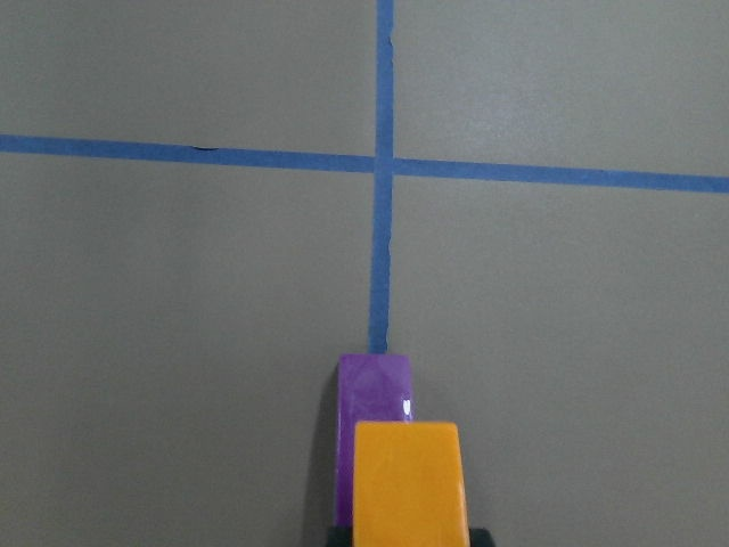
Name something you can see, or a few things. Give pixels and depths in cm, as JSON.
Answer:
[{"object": "purple brick", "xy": [374, 394], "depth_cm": 22.7}, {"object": "orange brick", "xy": [408, 478], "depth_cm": 15.8}]

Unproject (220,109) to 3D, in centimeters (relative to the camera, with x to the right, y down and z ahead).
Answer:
(-8.0, -8.9, 28.8)

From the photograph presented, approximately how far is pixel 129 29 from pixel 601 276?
0.295 m

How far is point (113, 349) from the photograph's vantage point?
24.8 centimetres

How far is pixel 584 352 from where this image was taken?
0.854ft

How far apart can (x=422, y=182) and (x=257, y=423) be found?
147 mm

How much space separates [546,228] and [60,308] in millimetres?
246

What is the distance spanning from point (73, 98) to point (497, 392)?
0.271 metres

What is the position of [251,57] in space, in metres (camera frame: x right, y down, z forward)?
(-0.065, -0.122, 0.299)

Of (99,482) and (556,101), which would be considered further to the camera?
(556,101)

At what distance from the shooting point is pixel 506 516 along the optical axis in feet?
0.774

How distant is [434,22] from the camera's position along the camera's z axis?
0.313 metres

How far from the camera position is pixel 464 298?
10.43 inches

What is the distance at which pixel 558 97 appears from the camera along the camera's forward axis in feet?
0.993

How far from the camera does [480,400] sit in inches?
9.86

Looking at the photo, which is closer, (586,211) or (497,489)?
(497,489)

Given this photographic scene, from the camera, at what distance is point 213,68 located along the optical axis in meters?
0.296
